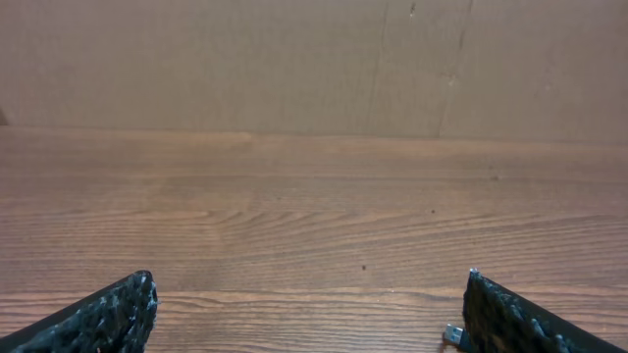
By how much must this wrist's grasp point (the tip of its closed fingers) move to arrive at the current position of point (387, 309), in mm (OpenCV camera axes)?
(66, 86, 191)

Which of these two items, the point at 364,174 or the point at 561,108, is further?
the point at 561,108

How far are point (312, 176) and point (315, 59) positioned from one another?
0.220 m

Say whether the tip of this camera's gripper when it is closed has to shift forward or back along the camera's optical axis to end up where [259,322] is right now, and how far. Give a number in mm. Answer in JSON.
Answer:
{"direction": "forward", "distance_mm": 173}

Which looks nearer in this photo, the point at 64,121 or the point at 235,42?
the point at 235,42

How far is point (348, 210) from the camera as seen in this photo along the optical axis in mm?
414

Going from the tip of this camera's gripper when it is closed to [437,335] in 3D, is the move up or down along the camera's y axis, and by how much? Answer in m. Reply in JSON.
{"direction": "down", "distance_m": 0.100}

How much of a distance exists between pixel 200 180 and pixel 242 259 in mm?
175

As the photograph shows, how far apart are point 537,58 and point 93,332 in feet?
2.410

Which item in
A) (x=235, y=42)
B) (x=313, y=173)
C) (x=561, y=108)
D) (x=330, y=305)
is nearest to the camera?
(x=330, y=305)

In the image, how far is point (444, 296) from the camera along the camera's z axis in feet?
0.992

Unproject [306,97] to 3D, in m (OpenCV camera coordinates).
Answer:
(-0.016, -0.148, 0.595)

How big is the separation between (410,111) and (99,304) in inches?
24.33

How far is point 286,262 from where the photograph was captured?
1.082 feet

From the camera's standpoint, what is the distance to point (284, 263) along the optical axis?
1.077 ft

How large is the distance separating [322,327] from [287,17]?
472 mm

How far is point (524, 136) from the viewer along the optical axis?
663mm

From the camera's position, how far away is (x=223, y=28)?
52.8 centimetres

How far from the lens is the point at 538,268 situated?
342 millimetres

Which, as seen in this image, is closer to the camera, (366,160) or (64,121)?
(366,160)

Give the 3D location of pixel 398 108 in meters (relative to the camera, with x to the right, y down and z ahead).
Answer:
(0.162, -0.133, 0.616)

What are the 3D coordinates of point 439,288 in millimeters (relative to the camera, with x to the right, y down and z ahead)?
(121, 109, 310)

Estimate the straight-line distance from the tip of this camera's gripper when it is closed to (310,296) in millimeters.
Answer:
213

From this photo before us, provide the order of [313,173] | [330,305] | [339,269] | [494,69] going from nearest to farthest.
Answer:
[330,305]
[339,269]
[313,173]
[494,69]

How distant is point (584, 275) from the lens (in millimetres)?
336

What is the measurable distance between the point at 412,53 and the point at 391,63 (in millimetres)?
41

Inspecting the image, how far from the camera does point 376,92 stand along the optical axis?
598 mm
